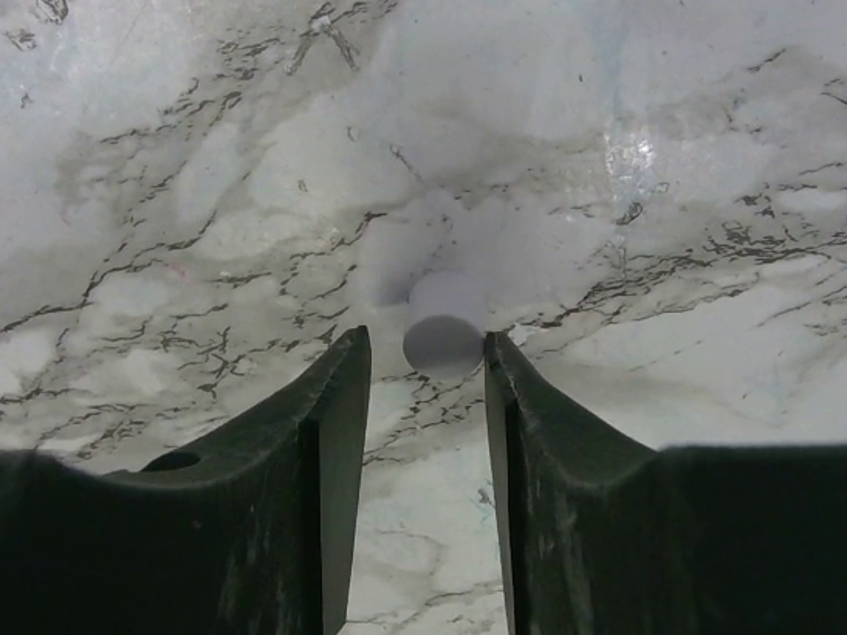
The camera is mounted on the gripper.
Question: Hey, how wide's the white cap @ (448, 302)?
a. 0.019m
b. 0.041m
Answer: a

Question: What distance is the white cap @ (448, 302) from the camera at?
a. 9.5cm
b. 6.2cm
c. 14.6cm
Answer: c

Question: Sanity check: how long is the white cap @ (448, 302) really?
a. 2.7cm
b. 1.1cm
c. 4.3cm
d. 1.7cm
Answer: a

